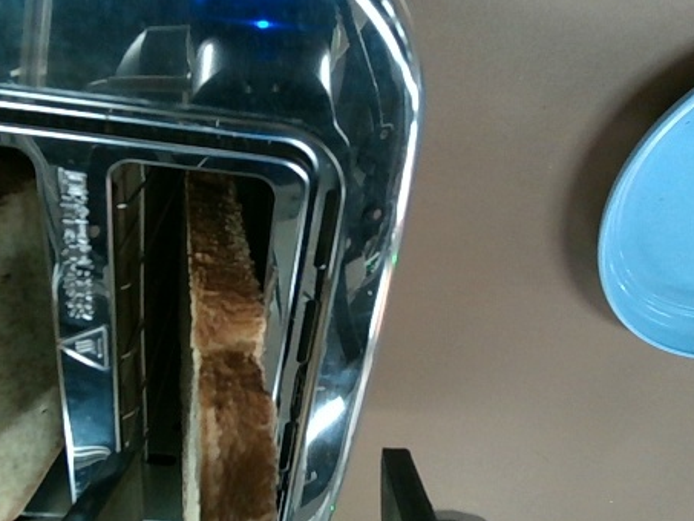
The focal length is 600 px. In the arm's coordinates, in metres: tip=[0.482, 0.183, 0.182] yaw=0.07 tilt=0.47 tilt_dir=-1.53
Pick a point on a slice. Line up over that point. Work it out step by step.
Slice: pixel (230, 414)
Going straight down, the gripper lands at: (264, 445)
Offset right in the image ~ -0.003 m
Offset up in the image ~ 0.046 m
Image right, in the arm's axes = (cos(yaw), sin(yaw)) = (cos(0.07), sin(0.07)) = (0.998, 0.070)
Image up, in the arm's axes = (-sin(yaw), cos(yaw)) = (-0.070, 0.998)
Move = offset right * image right + offset up * image up = -0.003 * (0.998, 0.070) + 0.046 * (-0.070, 0.998) = (-0.006, 0.046) m
Target = tip + move = (0.482, 0.183) + (-0.006, 0.046) = (0.476, 0.229) m
Length of the move = sqrt((-0.006)**2 + 0.046**2) = 0.046 m
Lined up before moving (within 0.02 m)? 0.046 >= 0.02, so no
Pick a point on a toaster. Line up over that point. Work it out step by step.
Toaster: pixel (135, 34)
Going straight down, the gripper lands at: (264, 445)
Offset right in the image ~ -0.018 m
Offset up in the image ~ 0.117 m
Image right, in the arm's axes = (cos(yaw), sin(yaw)) = (cos(0.07), sin(0.07)) = (0.998, 0.070)
Image up, in the arm's axes = (-sin(yaw), cos(yaw)) = (-0.070, 0.998)
Move = offset right * image right + offset up * image up = -0.018 * (0.998, 0.070) + 0.117 * (-0.070, 0.998) = (-0.026, 0.116) m
Target = tip + move = (0.482, 0.183) + (-0.026, 0.116) = (0.456, 0.299) m
Length of the move = sqrt((-0.026)**2 + 0.116**2) = 0.119 m
Lined up before moving (within 0.02 m)? 0.119 >= 0.02, so no
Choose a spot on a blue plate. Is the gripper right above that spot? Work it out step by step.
Blue plate: pixel (690, 256)
Going straight down, the gripper lands at: (264, 445)
Offset right in the image ~ 0.234 m
Offset up in the image ~ -0.046 m, ignoring height (the point only appears above the landing spot because of the viewpoint)
Image right, in the arm's axes = (cos(yaw), sin(yaw)) = (cos(0.07), sin(0.07)) = (0.998, 0.070)
Image up, in the arm's axes = (-sin(yaw), cos(yaw)) = (-0.070, 0.998)
Move = offset right * image right + offset up * image up = 0.234 * (0.998, 0.070) + (-0.046) * (-0.070, 0.998) = (0.237, -0.030) m
Target = tip + move = (0.482, 0.183) + (0.237, -0.030) = (0.719, 0.153) m
Length of the move = sqrt(0.237**2 + (-0.030)**2) = 0.239 m
Lined up (within 0.02 m)? 0.239 >= 0.02, so no
